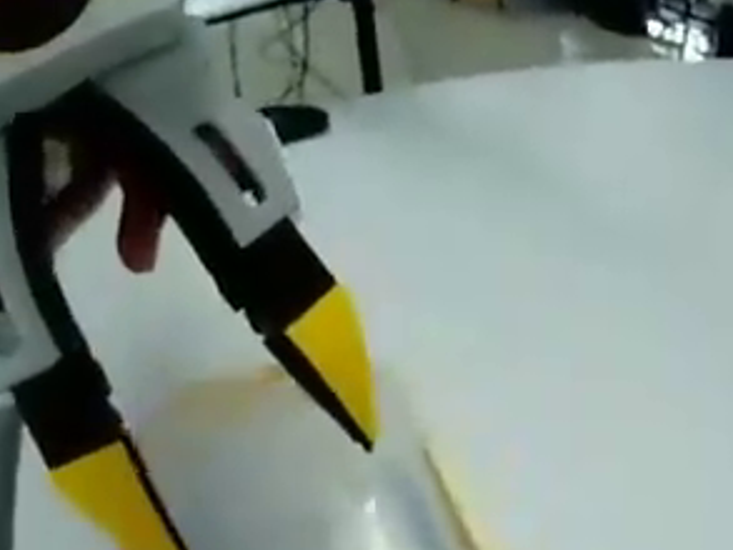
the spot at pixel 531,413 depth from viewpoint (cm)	25.8
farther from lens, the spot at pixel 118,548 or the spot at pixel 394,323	spot at pixel 394,323
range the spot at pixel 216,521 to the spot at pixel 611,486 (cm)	19.1
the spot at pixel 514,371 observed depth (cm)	28.2
